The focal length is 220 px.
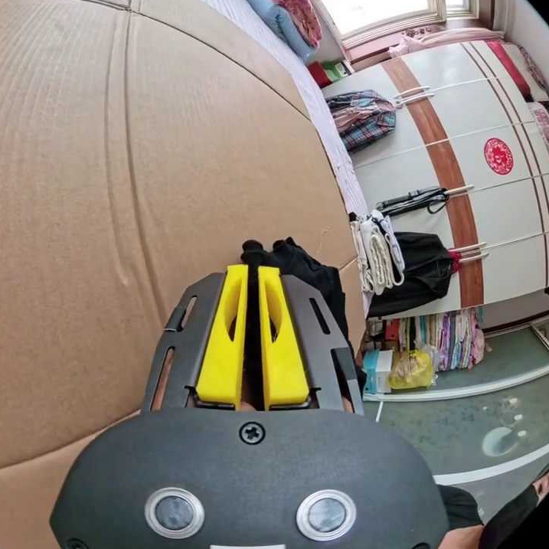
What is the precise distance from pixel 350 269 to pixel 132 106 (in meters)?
1.27

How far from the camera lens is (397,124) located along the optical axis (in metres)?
3.19

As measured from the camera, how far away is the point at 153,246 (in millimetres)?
310

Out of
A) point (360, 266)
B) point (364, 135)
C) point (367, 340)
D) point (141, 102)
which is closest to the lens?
point (141, 102)

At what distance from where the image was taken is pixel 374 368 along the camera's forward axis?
3738 millimetres

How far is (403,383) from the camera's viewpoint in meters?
3.52

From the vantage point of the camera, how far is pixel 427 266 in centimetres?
336.6

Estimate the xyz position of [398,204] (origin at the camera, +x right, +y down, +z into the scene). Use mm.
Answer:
(2348, -1265, 3589)

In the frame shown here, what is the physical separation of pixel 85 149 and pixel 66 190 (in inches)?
3.21

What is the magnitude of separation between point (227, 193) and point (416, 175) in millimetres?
4300

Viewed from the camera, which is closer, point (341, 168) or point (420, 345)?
point (341, 168)

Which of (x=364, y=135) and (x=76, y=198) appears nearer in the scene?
(x=76, y=198)

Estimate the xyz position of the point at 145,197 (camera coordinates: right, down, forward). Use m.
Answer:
(-0.213, -0.131, 0.306)

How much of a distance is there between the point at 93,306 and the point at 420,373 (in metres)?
5.09

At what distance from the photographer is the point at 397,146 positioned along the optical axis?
3332mm

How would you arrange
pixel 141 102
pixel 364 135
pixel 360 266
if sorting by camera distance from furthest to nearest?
pixel 364 135 → pixel 360 266 → pixel 141 102

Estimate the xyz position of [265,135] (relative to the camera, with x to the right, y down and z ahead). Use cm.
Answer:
(-2.2, -52.4, 71.5)

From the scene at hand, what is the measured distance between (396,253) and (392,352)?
347.6 cm

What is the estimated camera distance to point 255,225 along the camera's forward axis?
56.0cm

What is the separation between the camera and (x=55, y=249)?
180 millimetres

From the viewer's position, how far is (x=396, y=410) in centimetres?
322.0

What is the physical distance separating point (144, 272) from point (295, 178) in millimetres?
750

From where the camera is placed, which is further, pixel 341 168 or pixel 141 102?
pixel 341 168
